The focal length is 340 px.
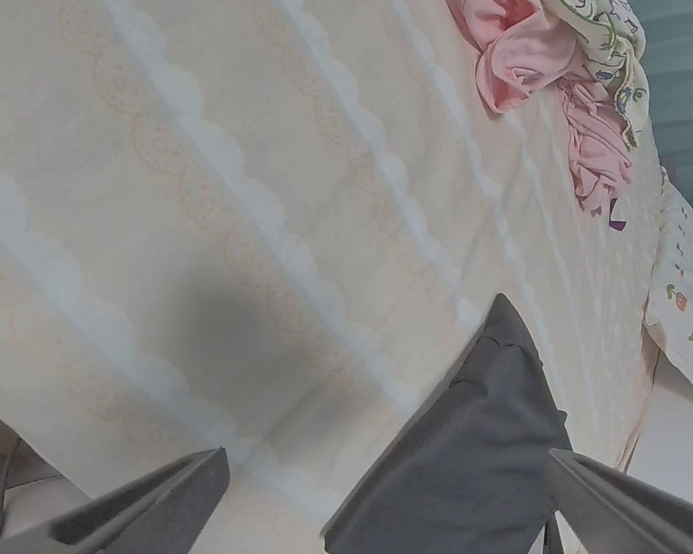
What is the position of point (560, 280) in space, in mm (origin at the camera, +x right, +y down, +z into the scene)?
(231, 2, 331)

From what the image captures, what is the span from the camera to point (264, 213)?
148mm

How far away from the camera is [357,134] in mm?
175

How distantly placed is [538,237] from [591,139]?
0.577 feet

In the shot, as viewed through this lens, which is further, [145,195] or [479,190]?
[479,190]

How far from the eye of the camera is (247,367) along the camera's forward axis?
0.473 feet

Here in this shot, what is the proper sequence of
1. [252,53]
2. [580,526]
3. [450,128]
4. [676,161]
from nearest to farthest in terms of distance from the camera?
[580,526] < [252,53] < [450,128] < [676,161]

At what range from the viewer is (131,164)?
11.5 cm

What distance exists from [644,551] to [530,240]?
0.932 ft

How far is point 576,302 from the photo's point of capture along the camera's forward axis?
1.194 feet

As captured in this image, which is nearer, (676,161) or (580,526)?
(580,526)

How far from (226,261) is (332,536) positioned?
147 millimetres

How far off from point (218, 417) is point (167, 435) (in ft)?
0.074

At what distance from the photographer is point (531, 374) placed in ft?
0.732

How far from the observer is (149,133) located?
118 mm

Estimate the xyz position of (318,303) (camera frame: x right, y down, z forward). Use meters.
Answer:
(-0.014, 0.013, 0.165)

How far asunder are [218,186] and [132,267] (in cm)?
4.6

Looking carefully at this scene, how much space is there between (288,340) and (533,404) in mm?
194

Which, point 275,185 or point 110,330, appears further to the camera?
point 275,185

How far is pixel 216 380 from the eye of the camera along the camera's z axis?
0.136 meters

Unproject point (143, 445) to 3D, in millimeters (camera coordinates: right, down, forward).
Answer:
(-82, 66, 120)

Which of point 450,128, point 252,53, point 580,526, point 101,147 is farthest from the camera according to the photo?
point 450,128

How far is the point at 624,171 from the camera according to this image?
324 millimetres
